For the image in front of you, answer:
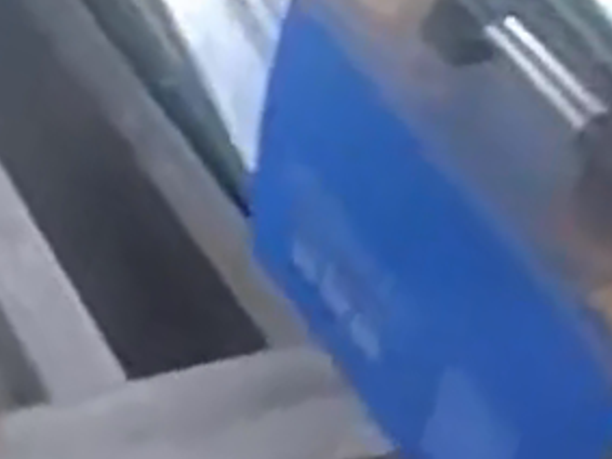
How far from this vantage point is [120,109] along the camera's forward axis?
5.444ft

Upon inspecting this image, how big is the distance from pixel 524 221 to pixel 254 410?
255 millimetres

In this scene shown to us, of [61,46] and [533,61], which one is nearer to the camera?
[533,61]

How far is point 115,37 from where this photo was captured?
159.7 centimetres

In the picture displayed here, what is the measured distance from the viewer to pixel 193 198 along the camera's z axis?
162.2cm

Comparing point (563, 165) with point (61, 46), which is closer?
point (563, 165)

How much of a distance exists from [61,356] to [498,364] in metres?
0.409

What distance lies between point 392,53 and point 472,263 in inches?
5.88

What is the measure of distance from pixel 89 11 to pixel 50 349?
489 millimetres

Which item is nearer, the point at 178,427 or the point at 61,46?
the point at 178,427

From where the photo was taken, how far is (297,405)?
3.572ft

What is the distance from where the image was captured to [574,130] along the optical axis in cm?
92.5

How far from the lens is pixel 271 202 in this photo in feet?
3.447

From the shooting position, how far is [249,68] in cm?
146.6

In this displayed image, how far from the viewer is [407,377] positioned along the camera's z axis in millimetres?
1051

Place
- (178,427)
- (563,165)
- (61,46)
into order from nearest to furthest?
(563,165) → (178,427) → (61,46)

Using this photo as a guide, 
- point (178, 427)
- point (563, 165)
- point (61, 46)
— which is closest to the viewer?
point (563, 165)

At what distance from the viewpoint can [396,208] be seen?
0.991 meters

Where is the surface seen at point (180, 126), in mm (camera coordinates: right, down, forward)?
(-125, -102, 1586)

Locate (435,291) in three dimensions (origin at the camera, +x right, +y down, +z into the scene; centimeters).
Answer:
(7.9, 3.8, 98.1)

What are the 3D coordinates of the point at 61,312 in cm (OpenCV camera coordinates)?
(-19.3, 6.6, 125.9)

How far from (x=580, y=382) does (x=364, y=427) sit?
239 millimetres

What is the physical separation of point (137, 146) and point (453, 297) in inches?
29.51
